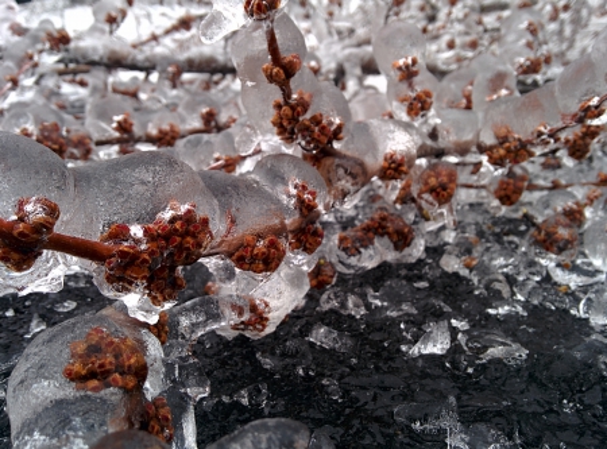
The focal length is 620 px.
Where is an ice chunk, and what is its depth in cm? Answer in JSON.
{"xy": [135, 192], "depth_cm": 9.6}
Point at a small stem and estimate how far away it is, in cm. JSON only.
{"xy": [277, 57], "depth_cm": 11.0}
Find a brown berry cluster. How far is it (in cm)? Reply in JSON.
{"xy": [157, 252], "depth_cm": 9.1}
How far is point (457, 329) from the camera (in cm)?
13.3
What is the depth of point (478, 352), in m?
0.125
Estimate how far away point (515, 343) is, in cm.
12.8
